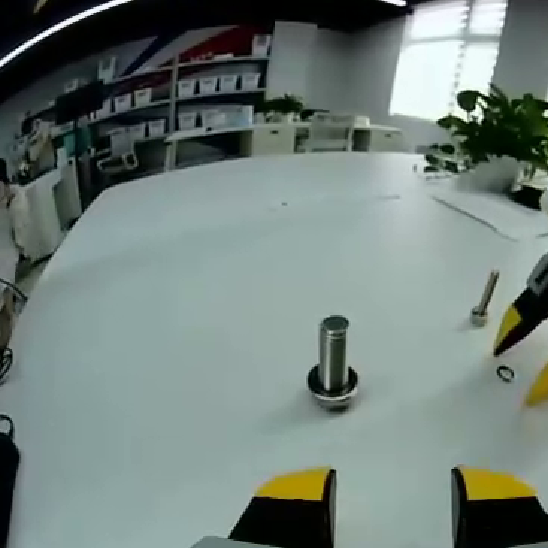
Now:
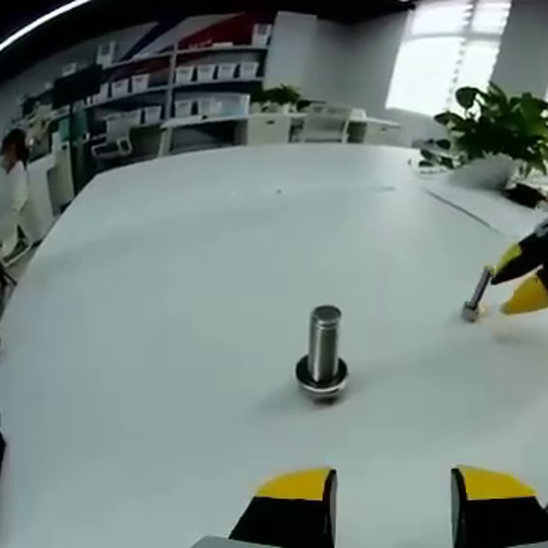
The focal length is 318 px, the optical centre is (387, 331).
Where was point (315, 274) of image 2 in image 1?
[323, 285]
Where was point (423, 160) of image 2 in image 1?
[428, 166]
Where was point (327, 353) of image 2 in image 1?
[337, 362]
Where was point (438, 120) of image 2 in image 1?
[441, 124]
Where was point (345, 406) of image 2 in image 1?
[356, 415]
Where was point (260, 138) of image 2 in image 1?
[265, 148]
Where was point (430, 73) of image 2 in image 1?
[431, 78]
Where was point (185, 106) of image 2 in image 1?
[189, 119]
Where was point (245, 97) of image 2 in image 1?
[248, 108]
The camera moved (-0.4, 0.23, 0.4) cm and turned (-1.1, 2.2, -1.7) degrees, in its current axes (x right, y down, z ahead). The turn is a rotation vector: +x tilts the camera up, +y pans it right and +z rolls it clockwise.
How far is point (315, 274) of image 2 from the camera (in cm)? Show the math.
Match in image 1: (323, 285)
Lens distortion: small
Corrected for the turn = (323, 285) rotated by (1.1, -2.2, 1.7) degrees = (311, 276)
Disparity in x = 311 - 315 = -4 px, too small to triangulate
Depth by eye ~ 33.3 cm
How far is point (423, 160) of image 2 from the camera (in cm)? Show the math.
Match in image 1: (428, 166)
Lens distortion: too large to triangulate
Depth by eye ~ 78.5 cm
